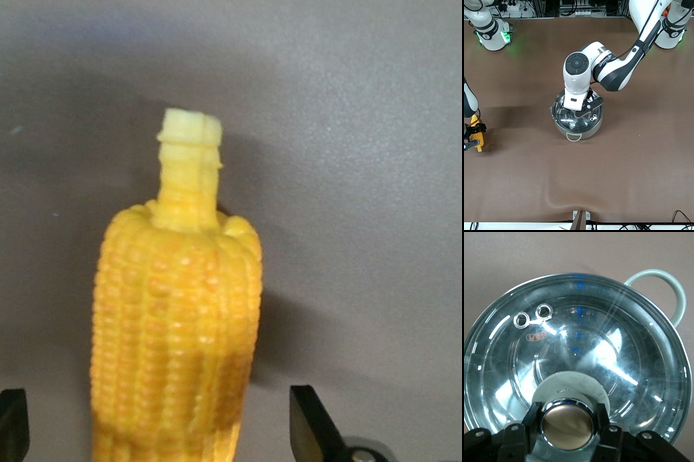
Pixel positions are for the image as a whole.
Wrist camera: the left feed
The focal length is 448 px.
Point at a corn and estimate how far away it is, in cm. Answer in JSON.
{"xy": [175, 319], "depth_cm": 12.0}
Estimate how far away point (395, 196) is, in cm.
14.9
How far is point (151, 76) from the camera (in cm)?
14.3
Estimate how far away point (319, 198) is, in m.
0.15
